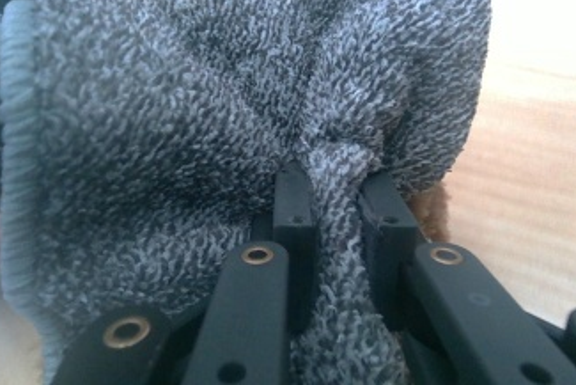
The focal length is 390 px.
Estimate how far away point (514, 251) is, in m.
0.160
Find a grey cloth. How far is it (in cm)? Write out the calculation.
Pixel: (231, 117)
Edges: (2, 172), (445, 172)
Apparent span = 445 - 2 = 443 px
True span ≈ 11.0 cm
Distance from the camera = focal length · true span / apparent span = 390 · 11.0 / 443 = 9.7 cm
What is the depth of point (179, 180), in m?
0.092
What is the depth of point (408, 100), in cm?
9.9
